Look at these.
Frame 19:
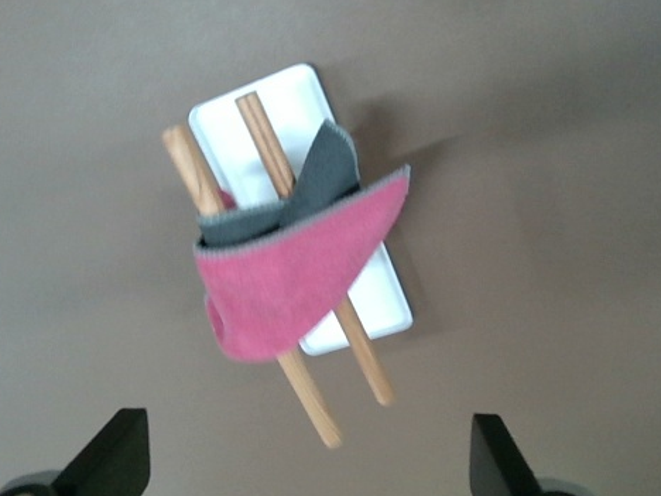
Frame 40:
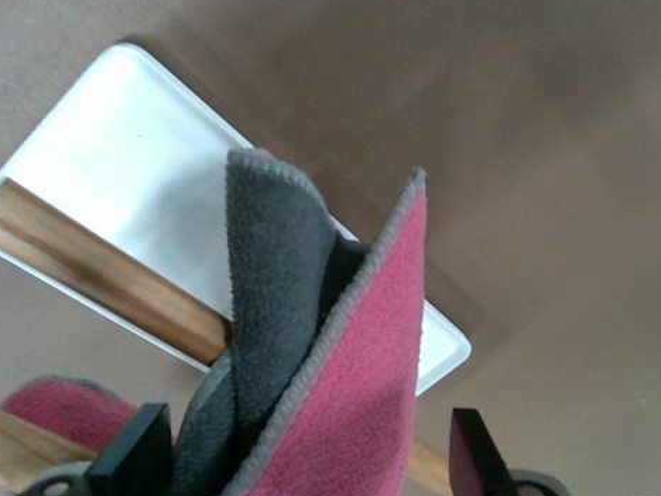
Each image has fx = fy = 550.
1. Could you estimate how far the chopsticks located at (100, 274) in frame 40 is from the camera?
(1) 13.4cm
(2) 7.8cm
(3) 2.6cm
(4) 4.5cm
(1)
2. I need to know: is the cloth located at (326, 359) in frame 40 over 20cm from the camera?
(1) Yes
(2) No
(2)
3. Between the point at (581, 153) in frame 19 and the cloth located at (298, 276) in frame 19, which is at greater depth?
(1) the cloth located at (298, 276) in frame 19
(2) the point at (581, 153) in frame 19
(2)
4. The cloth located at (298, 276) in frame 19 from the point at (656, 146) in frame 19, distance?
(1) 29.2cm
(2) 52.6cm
(1)
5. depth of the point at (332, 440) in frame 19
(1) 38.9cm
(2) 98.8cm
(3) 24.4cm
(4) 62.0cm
(1)
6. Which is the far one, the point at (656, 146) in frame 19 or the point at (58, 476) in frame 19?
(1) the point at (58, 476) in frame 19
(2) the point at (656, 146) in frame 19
(2)
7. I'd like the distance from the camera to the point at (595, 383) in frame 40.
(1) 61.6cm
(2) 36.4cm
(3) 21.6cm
(2)
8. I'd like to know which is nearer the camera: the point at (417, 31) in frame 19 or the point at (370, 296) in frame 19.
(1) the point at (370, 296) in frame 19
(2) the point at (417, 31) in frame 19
(2)
